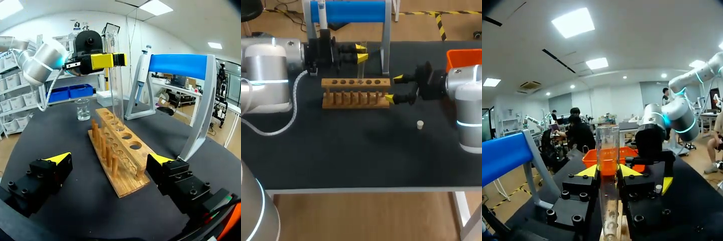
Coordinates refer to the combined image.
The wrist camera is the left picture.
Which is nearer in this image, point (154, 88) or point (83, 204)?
point (83, 204)

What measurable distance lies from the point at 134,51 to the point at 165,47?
4.484 ft

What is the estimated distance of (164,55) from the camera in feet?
0.896

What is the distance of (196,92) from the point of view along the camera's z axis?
1386mm

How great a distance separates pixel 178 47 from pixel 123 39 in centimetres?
252.0

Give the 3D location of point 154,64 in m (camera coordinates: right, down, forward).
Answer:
(0.120, -0.189, 0.314)

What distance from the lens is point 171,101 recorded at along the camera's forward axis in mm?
3052

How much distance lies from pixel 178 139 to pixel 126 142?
9.10 inches

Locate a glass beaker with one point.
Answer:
(82, 109)

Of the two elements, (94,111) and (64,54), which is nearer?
(64,54)

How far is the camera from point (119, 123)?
0.698 feet

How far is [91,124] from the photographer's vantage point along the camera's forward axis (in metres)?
0.411

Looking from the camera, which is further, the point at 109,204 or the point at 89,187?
the point at 89,187

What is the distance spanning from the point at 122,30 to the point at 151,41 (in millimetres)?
989

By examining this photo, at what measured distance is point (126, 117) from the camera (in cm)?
44.6

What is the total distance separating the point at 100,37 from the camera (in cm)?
19.9

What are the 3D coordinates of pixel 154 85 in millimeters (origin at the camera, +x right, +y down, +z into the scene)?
(1084, -1067, 3046)

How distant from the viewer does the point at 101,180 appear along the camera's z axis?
0.194 m
